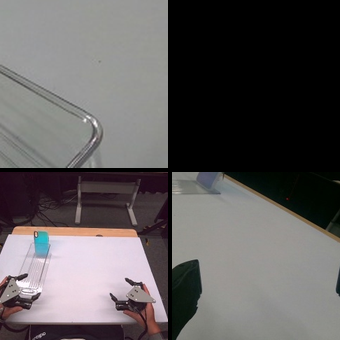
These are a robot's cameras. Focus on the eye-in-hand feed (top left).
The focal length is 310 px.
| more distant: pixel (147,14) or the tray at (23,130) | pixel (147,14) |
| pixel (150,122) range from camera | 20.7cm |
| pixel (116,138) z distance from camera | 20.1cm |
